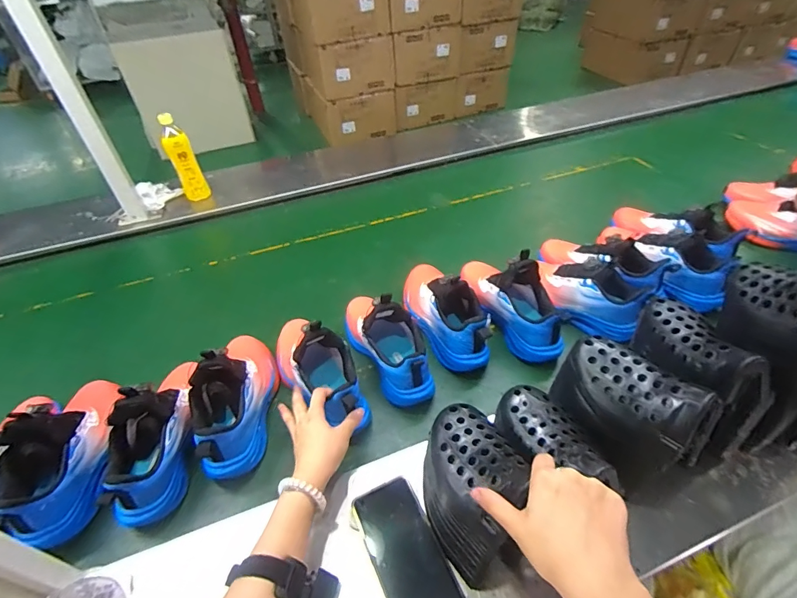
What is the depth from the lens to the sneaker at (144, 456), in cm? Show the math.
Edge pixels: (172, 370), (161, 520)
Real span parallel to the image plane: about 21.0 cm
Span in the image = sqrt((172 - 161)^2 + (520 - 370)^2) = 150 px
Focal length: about 410 px
Distance = focal length * real span / span in the image = 410 * 21.0 / 150 = 57.4 cm
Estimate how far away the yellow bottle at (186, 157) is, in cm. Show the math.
Edge pixels: (160, 113), (202, 200)
Real span parallel to the image plane: about 24.4 cm
Span in the image = sqrt((202 - 160)^2 + (200 - 113)^2) = 97 px
Distance = focal length * real span / span in the image = 410 * 24.4 / 97 = 103.1 cm
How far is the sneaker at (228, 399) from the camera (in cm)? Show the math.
Edge pixels: (236, 337), (236, 478)
Real span parallel to the image plane: about 20.4 cm
Span in the image = 478 - 337 = 141 px
Distance = focal length * real span / span in the image = 410 * 20.4 / 141 = 59.3 cm
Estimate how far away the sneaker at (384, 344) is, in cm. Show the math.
Edge pixels: (358, 296), (427, 402)
Real span parallel to the image plane: about 20.0 cm
Span in the image = sqrt((427 - 358)^2 + (402 - 296)^2) = 126 px
Distance = focal length * real span / span in the image = 410 * 20.0 / 126 = 65.1 cm
